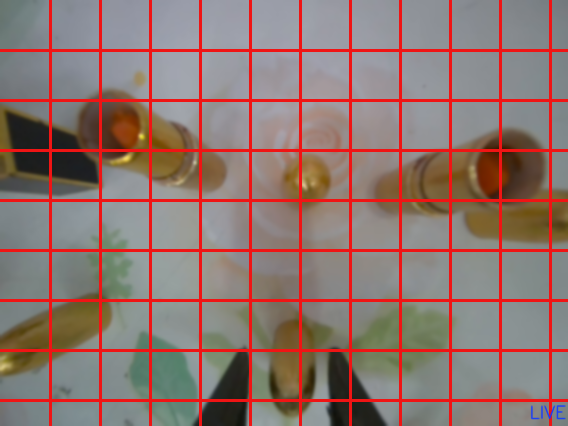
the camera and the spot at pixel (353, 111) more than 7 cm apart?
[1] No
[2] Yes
2
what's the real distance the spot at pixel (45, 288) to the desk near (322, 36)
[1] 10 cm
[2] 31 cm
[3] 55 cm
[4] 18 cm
4
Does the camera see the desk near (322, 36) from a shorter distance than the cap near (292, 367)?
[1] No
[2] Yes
1
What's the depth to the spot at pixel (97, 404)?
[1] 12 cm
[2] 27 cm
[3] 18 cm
1
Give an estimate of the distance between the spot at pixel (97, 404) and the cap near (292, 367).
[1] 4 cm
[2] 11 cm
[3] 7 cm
2
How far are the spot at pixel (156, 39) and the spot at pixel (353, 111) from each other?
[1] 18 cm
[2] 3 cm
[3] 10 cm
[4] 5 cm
3
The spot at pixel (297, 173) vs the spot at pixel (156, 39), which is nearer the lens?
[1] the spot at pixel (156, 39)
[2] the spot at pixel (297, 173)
2
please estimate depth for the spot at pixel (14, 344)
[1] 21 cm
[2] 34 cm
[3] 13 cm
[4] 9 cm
4
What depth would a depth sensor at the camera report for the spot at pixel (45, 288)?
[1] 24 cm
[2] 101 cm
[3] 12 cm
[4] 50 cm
3
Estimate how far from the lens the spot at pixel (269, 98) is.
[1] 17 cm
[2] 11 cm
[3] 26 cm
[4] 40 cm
2
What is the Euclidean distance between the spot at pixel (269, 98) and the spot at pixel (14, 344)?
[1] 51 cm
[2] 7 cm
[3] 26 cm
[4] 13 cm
4
